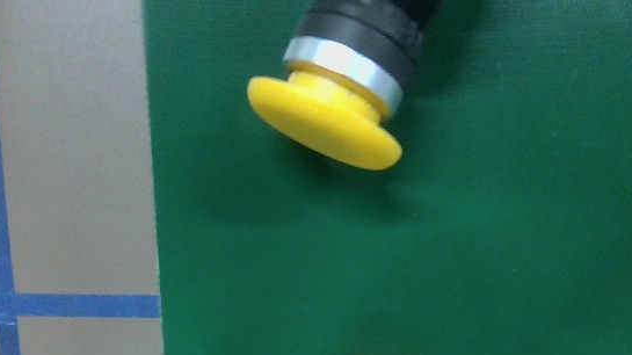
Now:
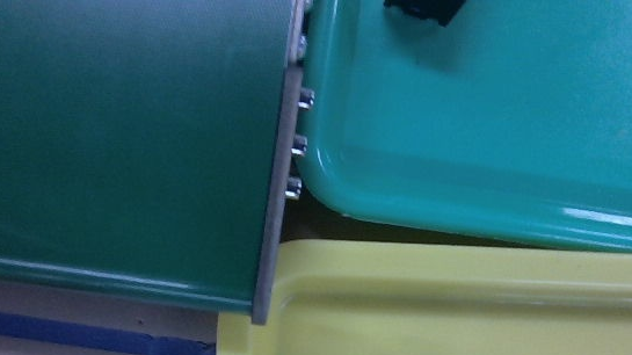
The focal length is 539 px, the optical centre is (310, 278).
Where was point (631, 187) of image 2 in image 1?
out of view
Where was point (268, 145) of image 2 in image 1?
out of view
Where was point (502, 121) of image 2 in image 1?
out of view
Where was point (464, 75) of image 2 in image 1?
out of view
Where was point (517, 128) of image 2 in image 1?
out of view
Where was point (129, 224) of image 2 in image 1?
out of view
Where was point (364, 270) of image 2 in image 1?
out of view
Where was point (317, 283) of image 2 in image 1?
out of view
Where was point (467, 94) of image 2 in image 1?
out of view
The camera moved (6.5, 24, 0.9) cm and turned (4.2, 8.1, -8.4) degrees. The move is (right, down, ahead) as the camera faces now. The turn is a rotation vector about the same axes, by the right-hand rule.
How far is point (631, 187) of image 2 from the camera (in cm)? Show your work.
Same point in image 1: out of view, so can't triangulate
Estimated depth ≈ 24.8 cm
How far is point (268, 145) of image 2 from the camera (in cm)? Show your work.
Same point in image 1: out of view, so can't triangulate
Estimated depth ≈ 16.9 cm
